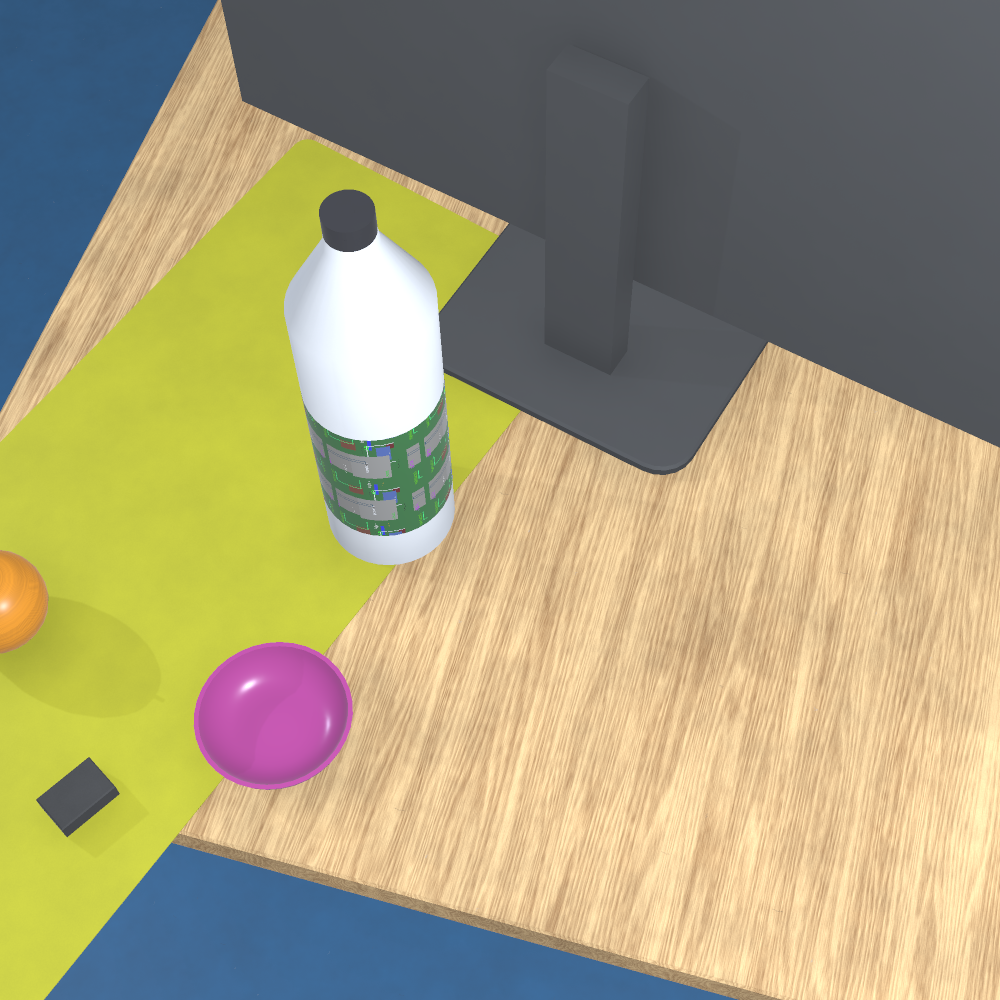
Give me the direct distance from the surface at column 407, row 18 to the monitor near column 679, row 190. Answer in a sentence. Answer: The distance from the surface at column 407, row 18 to the monitor near column 679, row 190 is 20.5 centimetres.
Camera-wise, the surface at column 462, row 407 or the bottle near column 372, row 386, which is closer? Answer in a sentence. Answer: For the surface at column 462, row 407 versus the bottle near column 372, row 386, closer to the camera is the bottle near column 372, row 386.
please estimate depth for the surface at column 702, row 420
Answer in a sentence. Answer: The photo places the surface at column 702, row 420 at a depth of 115.3 centimetres.
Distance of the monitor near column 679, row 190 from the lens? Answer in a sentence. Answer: The monitor near column 679, row 190 appears at a camera distance of 101.9 centimetres.
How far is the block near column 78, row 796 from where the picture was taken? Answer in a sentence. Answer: The camera sees the block near column 78, row 796 at a depth of 101.4 centimetres.
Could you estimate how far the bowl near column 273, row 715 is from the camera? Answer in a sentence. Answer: The distance from the camera to the bowl near column 273, row 715 is 105.0 centimetres.
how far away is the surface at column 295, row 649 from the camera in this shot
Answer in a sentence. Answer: The photo places the surface at column 295, row 649 at a depth of 105.2 centimetres.
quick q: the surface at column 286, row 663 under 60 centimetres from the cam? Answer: no
